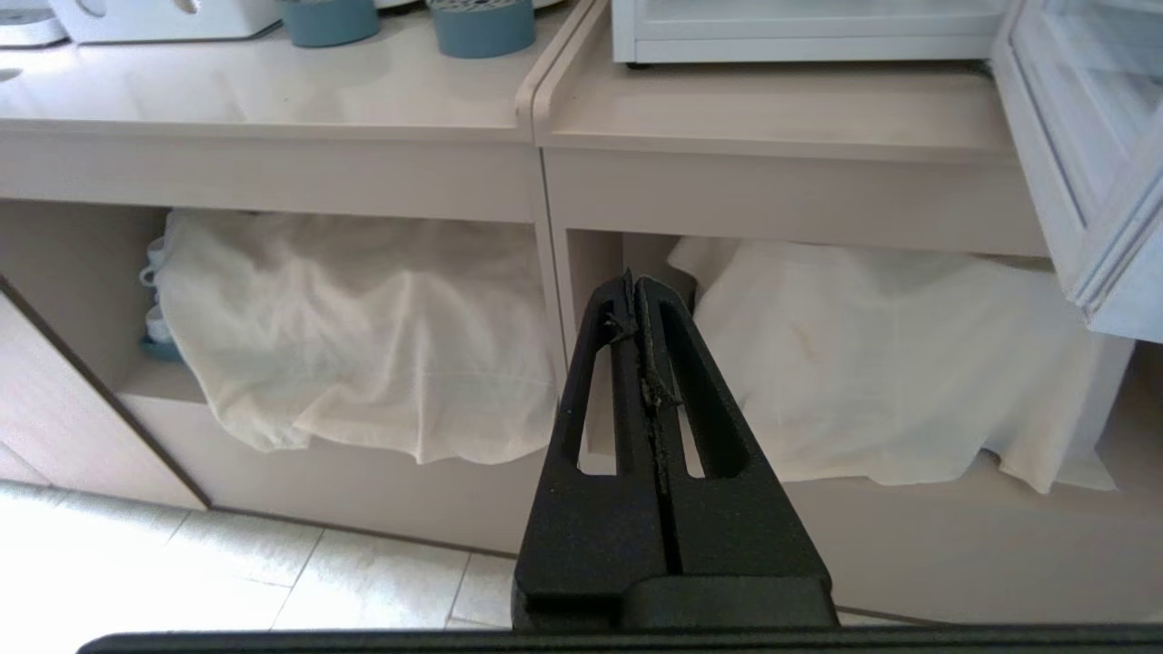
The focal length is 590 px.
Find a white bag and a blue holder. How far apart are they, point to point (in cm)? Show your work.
White bag: at (361, 332), depth ≈ 88.4 cm
Blue holder: at (486, 28), depth ≈ 64.9 cm
Gap in the image plane ≈ 40.8 cm
Depth gap = 88.4 - 64.9 = 23.5 cm
Total distance = √(gap in the image plane² + depth gap²) = √(40.8² + 23.5²) = 47.1 cm
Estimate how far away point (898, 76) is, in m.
0.551
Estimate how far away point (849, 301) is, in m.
0.697
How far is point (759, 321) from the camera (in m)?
0.736
